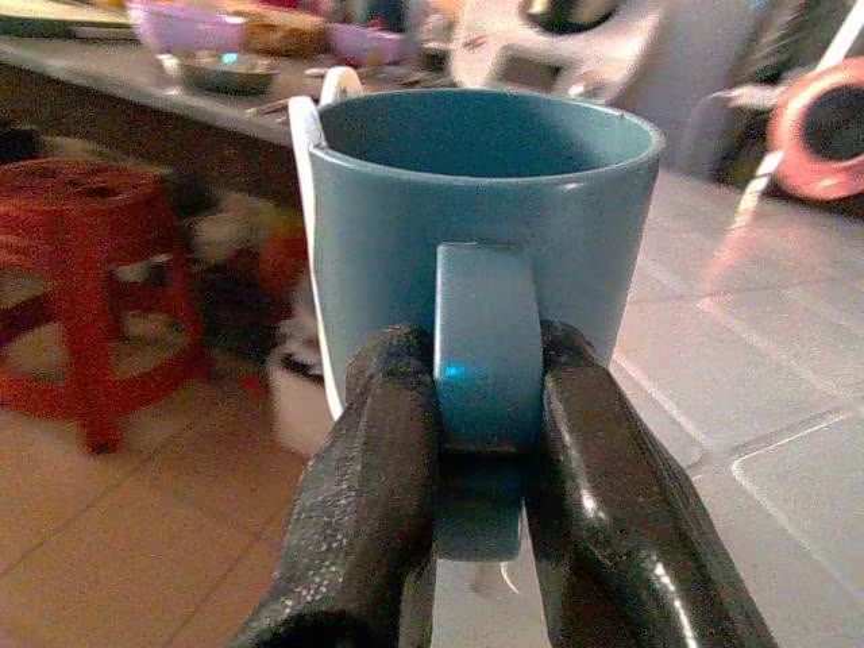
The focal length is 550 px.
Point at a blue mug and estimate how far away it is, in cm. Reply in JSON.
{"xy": [473, 215], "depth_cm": 8.8}
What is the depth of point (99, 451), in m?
1.135
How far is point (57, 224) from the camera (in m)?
0.847
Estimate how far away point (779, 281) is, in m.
0.407
